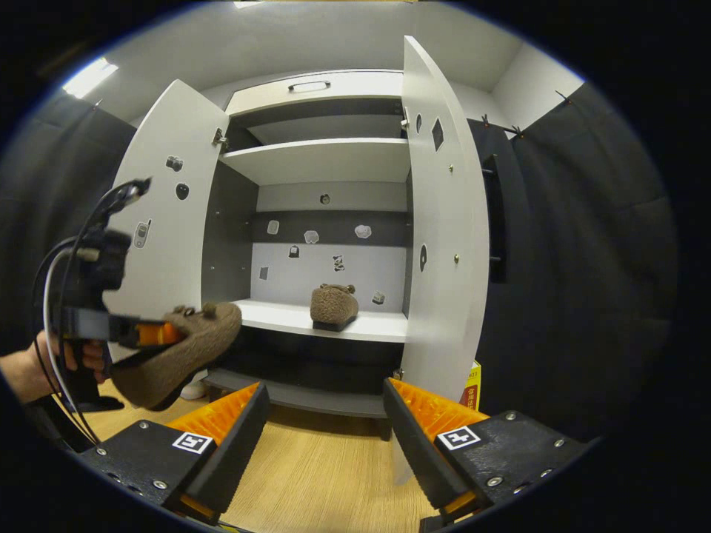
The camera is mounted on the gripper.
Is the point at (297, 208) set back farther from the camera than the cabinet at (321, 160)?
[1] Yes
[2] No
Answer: [1] Yes
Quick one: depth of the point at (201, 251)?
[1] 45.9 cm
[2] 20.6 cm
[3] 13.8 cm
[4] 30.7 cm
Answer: [1] 45.9 cm
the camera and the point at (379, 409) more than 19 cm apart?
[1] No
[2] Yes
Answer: [2] Yes
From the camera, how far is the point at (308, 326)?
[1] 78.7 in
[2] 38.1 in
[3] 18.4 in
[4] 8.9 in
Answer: [3] 18.4 in
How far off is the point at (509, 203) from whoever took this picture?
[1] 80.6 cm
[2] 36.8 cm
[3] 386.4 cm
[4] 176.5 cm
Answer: [1] 80.6 cm
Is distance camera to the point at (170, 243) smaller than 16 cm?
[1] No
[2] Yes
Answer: [1] No
